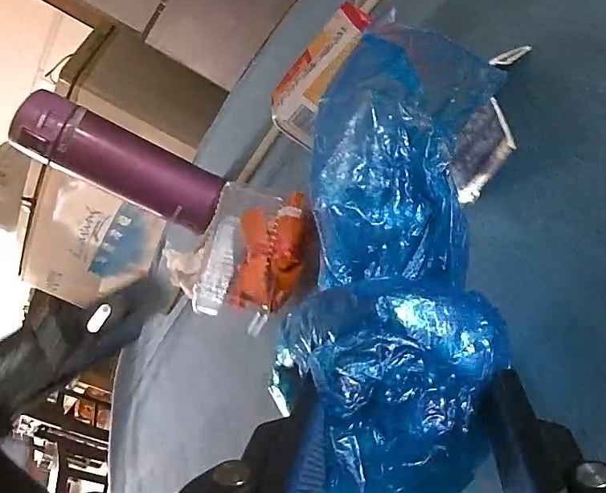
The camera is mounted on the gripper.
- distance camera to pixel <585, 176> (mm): 148
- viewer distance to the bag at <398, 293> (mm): 121
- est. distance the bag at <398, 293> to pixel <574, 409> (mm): 64
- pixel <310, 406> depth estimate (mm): 104
